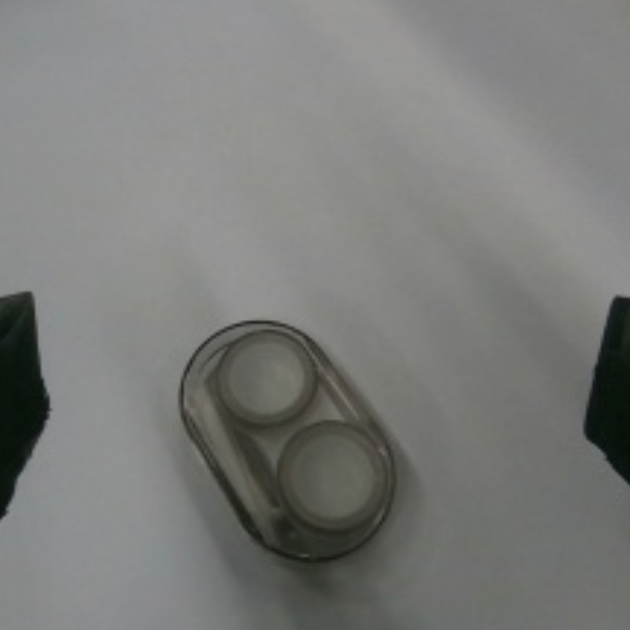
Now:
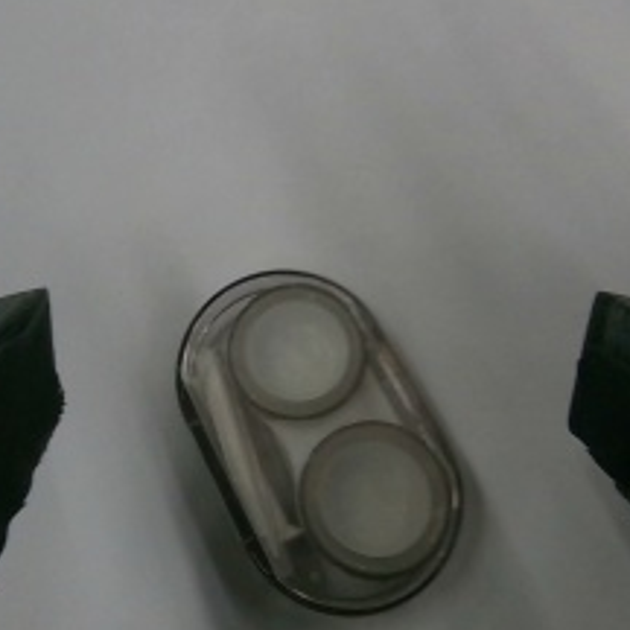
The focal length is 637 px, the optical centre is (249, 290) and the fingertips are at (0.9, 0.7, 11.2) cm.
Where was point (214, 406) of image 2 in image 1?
[210, 425]
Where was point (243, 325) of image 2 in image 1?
[226, 363]
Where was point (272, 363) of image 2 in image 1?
[249, 388]
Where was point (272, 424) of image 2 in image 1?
[253, 436]
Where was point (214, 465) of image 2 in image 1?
[214, 466]
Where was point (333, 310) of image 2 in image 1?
[291, 346]
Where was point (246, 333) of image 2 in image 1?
[229, 369]
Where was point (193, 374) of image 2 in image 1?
[193, 405]
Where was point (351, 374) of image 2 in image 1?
[307, 390]
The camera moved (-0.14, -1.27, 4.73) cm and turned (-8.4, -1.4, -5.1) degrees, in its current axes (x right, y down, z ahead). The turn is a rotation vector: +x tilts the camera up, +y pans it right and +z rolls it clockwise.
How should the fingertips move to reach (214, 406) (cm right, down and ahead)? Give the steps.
Match in image 1: (210, 425)
Lens distortion: small
With the camera's turn undone = (210, 425) rotated by (8.4, 1.4, 5.1) degrees = (219, 326)
Shift in y = 326 − 406 = -80 px
Pixels from centre = 326 − 290 = 36 px
Depth = (focal length × move down − pixels from centre × move ahead) ÷ shift = (637 × (-1.27) − 36 × 4.73) ÷ (-80) = (-808.99 − 170.28) ÷ (-80) = -979.27 ÷ (-80) = 12.2 cm
Right of the camera = (x − centre x) × depth ÷ focal length = (214 − 249) × 12.2 ÷ 637 = -0.7 cm
Down from the camera = (y − centre y) × depth ÷ focal length = (406 − 290) × 12.2 ÷ 637 = 2.2 cm
Offset = (right, down, depth) − fingertips = (-0.7, 2.2, 12.2) − (0.9, 0.7, 11.2) = (-1.6, 1.5, 1.0) cm
Between the fingers? no
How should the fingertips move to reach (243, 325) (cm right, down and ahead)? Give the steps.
Match in image 1: (226, 363)
Lens distortion: small
With the camera's turn undone = (226, 363) rotated by (8.4, 1.4, 5.1) degrees = (239, 268)
Shift in y = 268 − 325 = -57 px
Pixels from centre = 268 − 290 = -22 px
Depth = (focal length × move down − pixels from centre × move ahead) ÷ shift = (637 × (-1.27) − (-22) × 4.73) ÷ (-57) = (-808.99 − (-104.06)) ÷ (-57) = -704.93 ÷ (-57) = 12.4 cm
Right of the camera = (x − centre x) × depth ÷ focal length = (243 − 249) × 12.4 ÷ 637 = -0.1 cm
Down from the camera = (y − centre y) × depth ÷ focal length = (325 − 290) × 12.4 ÷ 637 = 0.7 cm
Offset = (right, down, depth) − fingertips = (-0.1, 0.7, 12.4) − (0.9, 0.7, 11.2) = (-1.0, 0.0, 1.2) cm
Between the fingers? maybe
